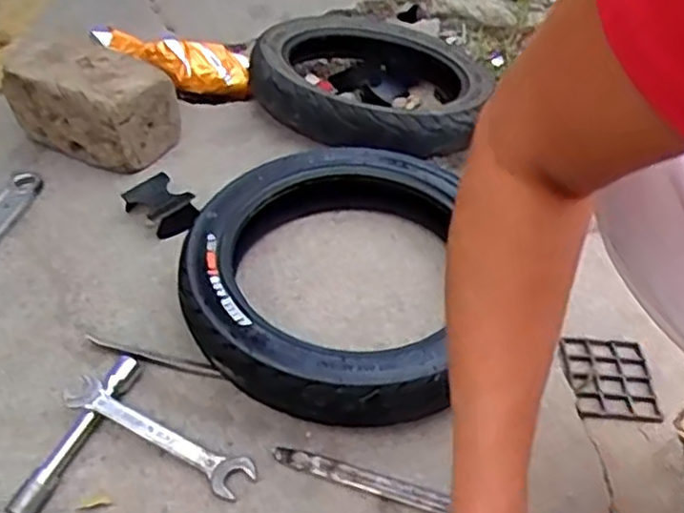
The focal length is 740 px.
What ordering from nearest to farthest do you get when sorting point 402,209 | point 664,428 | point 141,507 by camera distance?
point 141,507, point 664,428, point 402,209

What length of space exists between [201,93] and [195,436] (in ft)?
1.732

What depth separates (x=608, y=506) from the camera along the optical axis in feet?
2.090

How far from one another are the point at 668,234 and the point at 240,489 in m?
0.404

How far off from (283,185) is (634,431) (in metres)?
0.432

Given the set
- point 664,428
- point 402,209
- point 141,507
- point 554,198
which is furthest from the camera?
point 402,209

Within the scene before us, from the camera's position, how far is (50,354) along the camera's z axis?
0.709 metres

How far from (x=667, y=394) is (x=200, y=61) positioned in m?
0.710

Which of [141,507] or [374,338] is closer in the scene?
[141,507]

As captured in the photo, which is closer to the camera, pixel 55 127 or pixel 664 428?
pixel 664 428

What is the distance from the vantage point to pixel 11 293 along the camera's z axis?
74.8cm

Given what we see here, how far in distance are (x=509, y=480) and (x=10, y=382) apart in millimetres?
500

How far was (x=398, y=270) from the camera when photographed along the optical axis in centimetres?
80.9

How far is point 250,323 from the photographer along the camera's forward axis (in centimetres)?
66.1

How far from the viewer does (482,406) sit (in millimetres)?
395

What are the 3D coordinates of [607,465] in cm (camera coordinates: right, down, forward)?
(23.9, 18.9, 66.2)

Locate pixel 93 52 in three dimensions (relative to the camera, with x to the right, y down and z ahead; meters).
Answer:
(-0.291, -0.239, 0.867)

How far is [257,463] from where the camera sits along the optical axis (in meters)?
0.647

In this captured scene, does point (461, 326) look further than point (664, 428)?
No

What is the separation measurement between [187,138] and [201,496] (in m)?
0.462

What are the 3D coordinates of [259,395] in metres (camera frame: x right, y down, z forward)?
(-0.073, 0.124, 0.658)

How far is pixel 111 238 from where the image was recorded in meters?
0.812

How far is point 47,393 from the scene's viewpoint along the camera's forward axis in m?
0.685
